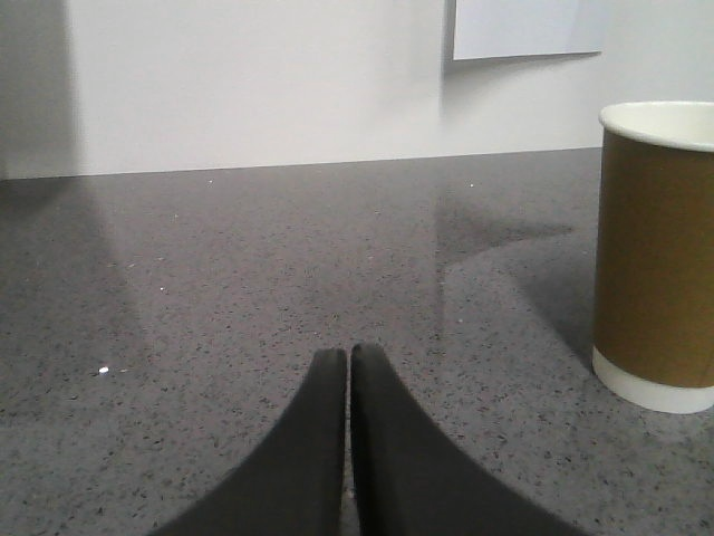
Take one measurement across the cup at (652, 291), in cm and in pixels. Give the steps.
Real span ≈ 14.3 cm
Opposite edges: (652, 102), (652, 409)
Apparent span = 409 - 102 = 307 px
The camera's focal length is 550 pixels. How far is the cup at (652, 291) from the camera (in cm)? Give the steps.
Depth = focal length * real span / apparent span = 550 * 14.3 / 307 = 25.6 cm
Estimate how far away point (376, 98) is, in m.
0.64
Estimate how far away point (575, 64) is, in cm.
63.9
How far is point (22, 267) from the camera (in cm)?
41.8
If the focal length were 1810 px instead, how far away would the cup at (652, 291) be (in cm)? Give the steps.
Depth = focal length * real span / apparent span = 1810 * 14.3 / 307 = 84.3 cm
